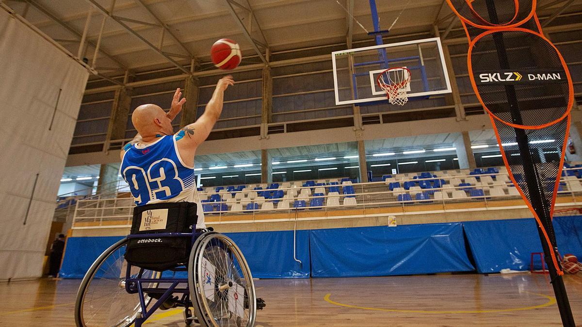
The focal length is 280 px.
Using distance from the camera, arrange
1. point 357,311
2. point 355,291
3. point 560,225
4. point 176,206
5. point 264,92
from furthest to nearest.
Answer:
point 264,92 → point 560,225 → point 355,291 → point 357,311 → point 176,206

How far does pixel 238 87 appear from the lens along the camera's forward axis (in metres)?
15.4

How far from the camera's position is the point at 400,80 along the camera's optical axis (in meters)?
6.14

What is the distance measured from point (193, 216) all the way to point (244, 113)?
1376 centimetres

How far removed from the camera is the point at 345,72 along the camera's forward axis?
670 centimetres

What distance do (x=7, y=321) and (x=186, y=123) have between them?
1304 centimetres

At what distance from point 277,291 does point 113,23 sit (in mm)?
14346

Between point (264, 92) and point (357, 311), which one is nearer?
point (357, 311)

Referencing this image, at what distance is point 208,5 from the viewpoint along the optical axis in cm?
1210

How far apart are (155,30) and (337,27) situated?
8.66 metres

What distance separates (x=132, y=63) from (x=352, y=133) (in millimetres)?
12631

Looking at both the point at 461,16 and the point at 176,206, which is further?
the point at 461,16

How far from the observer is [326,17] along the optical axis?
13.2m

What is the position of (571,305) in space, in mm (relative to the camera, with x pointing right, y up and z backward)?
(2569, -1304, -2590)

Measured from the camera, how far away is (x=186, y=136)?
5.27 ft

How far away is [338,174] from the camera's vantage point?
50.4ft

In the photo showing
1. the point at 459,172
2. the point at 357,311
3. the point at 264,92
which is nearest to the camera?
the point at 357,311

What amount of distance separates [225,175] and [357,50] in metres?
11.8

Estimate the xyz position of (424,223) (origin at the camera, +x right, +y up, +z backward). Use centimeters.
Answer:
(345, -155, -732)

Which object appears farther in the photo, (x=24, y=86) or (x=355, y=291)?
(x=24, y=86)

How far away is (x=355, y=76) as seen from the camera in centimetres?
661

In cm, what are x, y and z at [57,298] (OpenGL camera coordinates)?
(-320, -185, -387)

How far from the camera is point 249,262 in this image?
7340 mm
